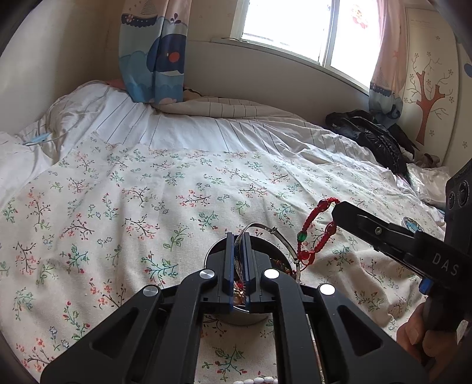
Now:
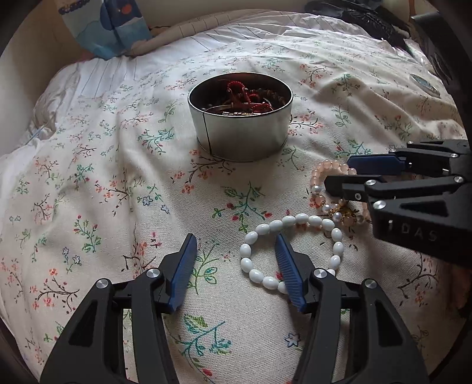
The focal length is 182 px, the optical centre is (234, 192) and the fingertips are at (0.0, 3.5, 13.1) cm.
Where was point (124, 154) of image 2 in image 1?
[125, 273]
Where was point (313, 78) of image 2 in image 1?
[316, 244]
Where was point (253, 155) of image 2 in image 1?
[242, 322]
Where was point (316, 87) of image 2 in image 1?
[315, 256]
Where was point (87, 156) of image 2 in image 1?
[84, 238]
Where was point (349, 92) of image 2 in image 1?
[341, 268]
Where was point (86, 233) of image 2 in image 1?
[76, 324]
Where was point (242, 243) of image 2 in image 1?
out of view
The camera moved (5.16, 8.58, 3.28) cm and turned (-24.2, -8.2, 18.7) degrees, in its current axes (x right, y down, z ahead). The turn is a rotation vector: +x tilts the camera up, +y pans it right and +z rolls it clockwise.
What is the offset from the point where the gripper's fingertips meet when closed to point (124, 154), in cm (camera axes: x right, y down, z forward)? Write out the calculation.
In image 1: (125, 273)
Lens distortion: too large to triangulate
Depth by eye ≈ 17.7 cm
Right of the camera ≈ -12.5 cm
Down from the camera ≈ -4.3 cm
From the fingertips = (right, down, depth) - fingertips = (-12.5, -4.3, 17.7) - (0.0, 3.5, 13.1) = (-12.5, -7.8, 4.6) cm
Between the fingers? no
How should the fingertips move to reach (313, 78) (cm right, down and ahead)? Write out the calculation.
In image 1: (316, 244)
Lens distortion: too large to triangulate
Depth by eye ≈ 20.0 cm
Right of the camera ≈ 11.1 cm
Down from the camera ≈ -15.9 cm
From the fingertips = (right, down, depth) - fingertips = (11.1, -15.9, 20.0) - (0.0, 3.5, 13.1) = (11.1, -19.4, 6.9) cm
Between the fingers? no
